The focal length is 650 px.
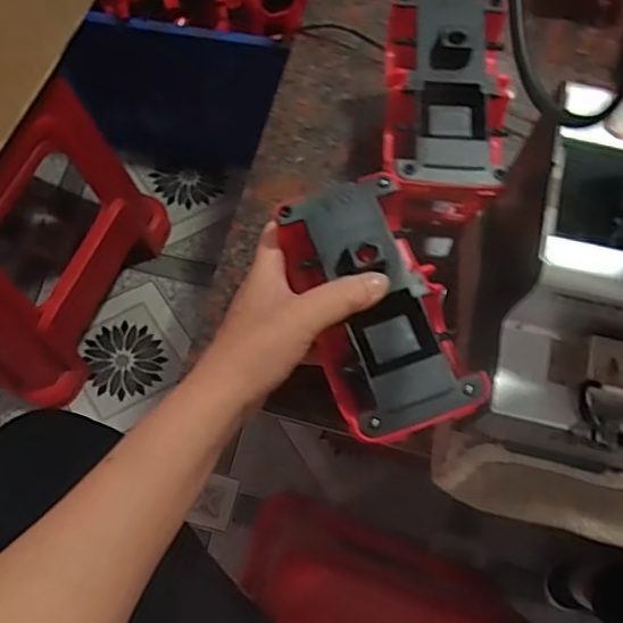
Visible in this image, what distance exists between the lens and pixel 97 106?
119.8 cm

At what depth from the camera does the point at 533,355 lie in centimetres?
36.8

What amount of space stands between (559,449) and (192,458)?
0.804 ft

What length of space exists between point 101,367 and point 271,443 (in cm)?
32.8

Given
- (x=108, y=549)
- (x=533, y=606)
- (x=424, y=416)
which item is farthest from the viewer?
(x=533, y=606)

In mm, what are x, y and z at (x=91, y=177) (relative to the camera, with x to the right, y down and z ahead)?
(-306, -186, 899)

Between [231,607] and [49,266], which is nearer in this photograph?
[231,607]

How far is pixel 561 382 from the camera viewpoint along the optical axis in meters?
0.36

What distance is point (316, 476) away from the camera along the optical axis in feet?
3.58

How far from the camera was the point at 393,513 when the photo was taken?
1.05m

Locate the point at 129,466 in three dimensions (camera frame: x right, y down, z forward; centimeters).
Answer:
(-9.2, 7.9, 32.8)

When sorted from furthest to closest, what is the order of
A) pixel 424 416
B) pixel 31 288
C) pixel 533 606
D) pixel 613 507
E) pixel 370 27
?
pixel 31 288, pixel 533 606, pixel 370 27, pixel 613 507, pixel 424 416

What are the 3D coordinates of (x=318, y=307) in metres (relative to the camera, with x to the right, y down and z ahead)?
(0.004, -0.002, 0.353)

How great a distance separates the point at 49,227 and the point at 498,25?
975 millimetres

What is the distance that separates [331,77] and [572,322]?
287 mm

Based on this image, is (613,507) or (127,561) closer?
(127,561)

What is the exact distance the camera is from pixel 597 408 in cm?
34.3

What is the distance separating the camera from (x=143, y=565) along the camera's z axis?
0.33 meters

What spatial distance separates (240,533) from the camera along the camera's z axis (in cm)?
104.7

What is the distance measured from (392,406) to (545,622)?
775mm

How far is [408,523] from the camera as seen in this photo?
1038mm

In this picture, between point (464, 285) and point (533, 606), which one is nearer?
point (464, 285)

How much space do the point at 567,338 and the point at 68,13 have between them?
25.11 inches
